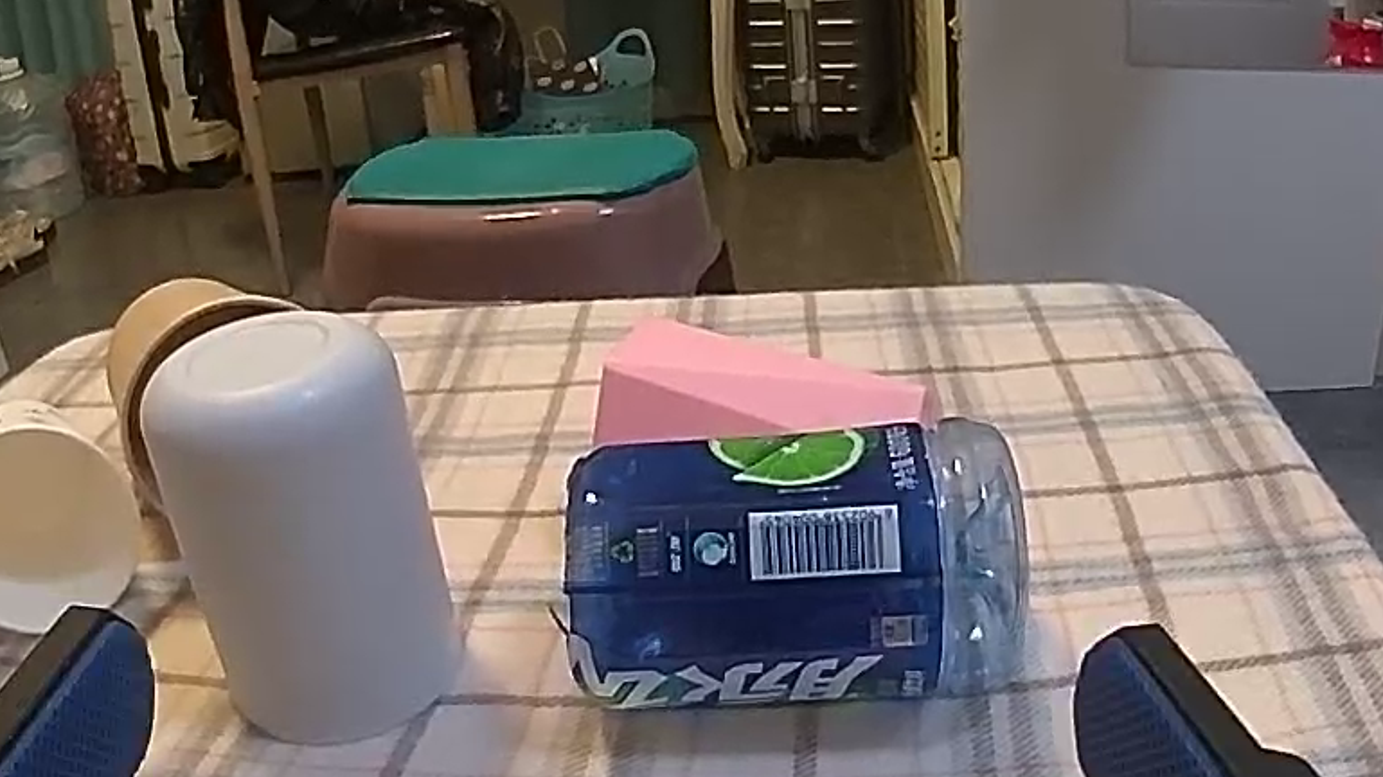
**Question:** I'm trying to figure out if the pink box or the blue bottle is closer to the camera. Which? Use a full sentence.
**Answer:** Of the pink box and the blue bottle, the one in front from the camera's view is the blue bottle.

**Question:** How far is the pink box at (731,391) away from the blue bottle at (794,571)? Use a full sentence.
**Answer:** From the pink box to the blue bottle it is 3.4 inches.

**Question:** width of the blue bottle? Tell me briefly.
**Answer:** The estimated width of the blue bottle is 2.6 inches.

